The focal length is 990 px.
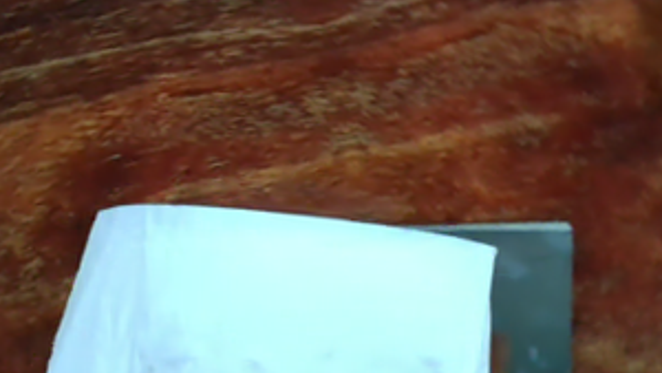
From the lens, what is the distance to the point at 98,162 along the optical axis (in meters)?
0.443

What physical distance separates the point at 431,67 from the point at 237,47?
87 millimetres

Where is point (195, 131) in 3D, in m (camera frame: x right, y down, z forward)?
(-0.061, -0.025, 0.443)

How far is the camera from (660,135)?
0.445 meters

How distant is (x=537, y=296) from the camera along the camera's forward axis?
17.34 inches

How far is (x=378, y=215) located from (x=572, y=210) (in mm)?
85

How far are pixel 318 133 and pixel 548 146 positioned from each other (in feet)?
0.333

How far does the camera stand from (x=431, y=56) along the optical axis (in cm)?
44.3

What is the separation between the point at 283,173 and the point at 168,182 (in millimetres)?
52

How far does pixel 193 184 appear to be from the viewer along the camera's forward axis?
444mm

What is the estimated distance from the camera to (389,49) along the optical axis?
44.3 cm

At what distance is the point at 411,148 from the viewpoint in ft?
1.457

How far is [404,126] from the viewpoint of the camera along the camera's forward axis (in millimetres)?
444

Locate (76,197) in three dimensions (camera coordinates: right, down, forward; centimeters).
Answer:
(-11.4, 0.5, 44.3)

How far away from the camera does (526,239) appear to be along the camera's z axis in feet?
1.444

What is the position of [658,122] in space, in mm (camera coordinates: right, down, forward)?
(144, -28, 445)

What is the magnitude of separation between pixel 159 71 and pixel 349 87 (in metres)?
0.085

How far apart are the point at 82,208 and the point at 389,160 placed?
0.457 ft
